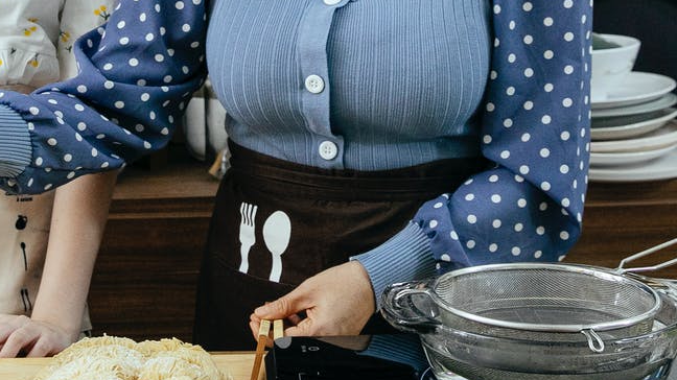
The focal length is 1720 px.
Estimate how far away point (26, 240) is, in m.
1.769
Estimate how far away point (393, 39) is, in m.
1.570
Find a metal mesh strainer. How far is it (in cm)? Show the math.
Position in the image: (545, 301)
Endpoints: (433, 293), (658, 303)
Span in pixels = sqrt((658 - 433)^2 + (303 - 293)^2) = 225 px
Actual span: about 18.2 cm
Distance = focal length * actual span / span in pixels = 1720 * 18.2 / 225 = 139.1 cm
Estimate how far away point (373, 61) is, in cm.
157.3
